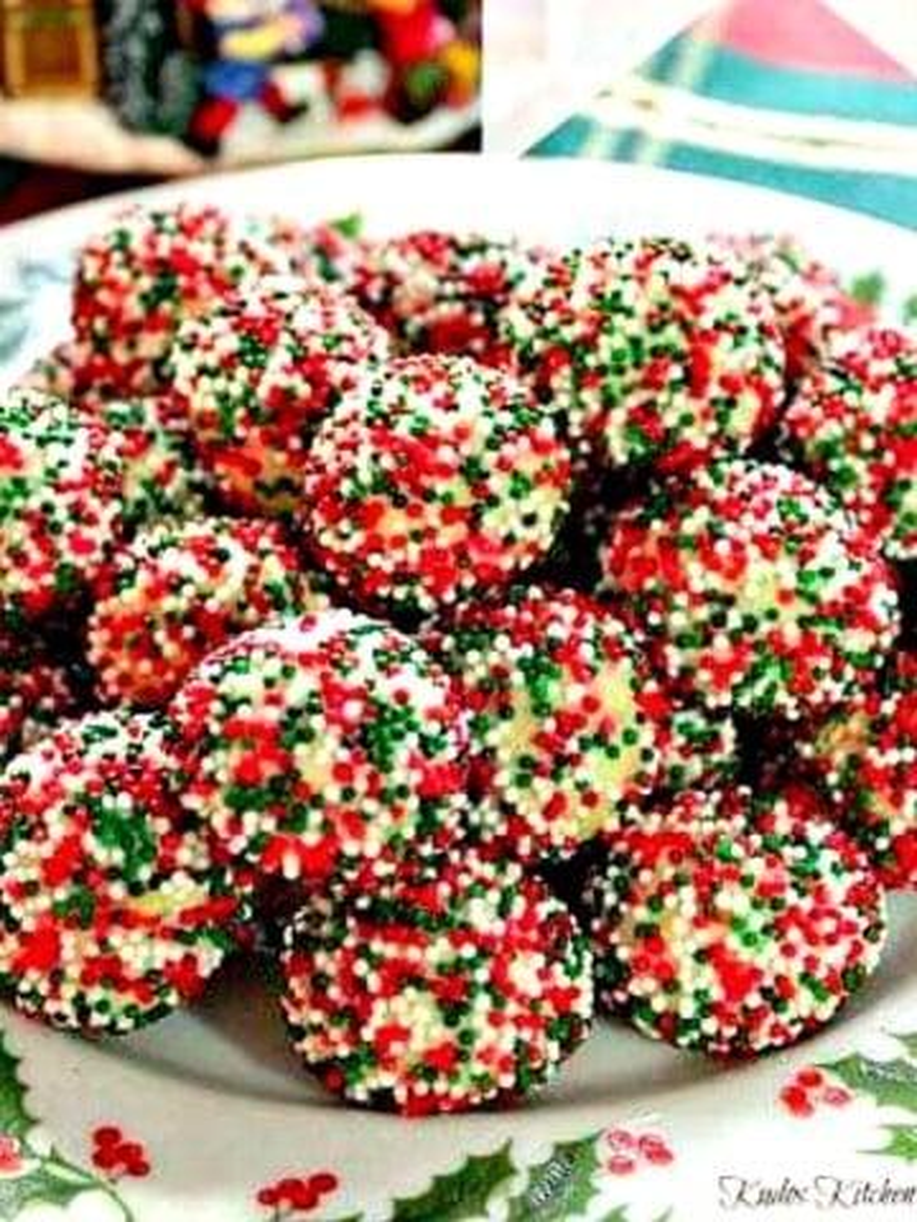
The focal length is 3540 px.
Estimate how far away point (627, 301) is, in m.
0.388
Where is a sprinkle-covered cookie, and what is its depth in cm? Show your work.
Position in the image: (436, 989)
Opposite edges: (284, 1006), (589, 971)
Size in the image = √((589 - 284)² + (1006 - 971)²) = 307 px
Actual size ≈ 3.2 cm
Distance = focal length × actual size / size in the image = 3540 × 3.2 / 307 = 36.9 cm
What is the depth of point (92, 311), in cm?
42.8
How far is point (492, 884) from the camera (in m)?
0.371
